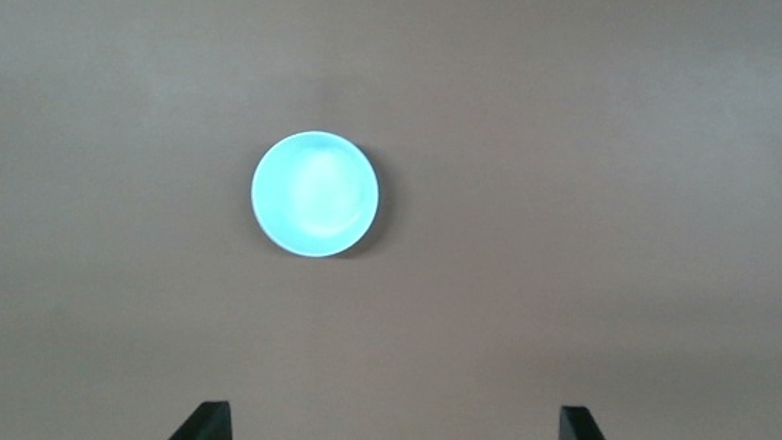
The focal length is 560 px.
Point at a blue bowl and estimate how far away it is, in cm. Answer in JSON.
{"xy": [315, 186], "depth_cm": 57.4}
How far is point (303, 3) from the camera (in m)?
0.56
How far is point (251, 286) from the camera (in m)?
0.59
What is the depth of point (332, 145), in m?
0.56
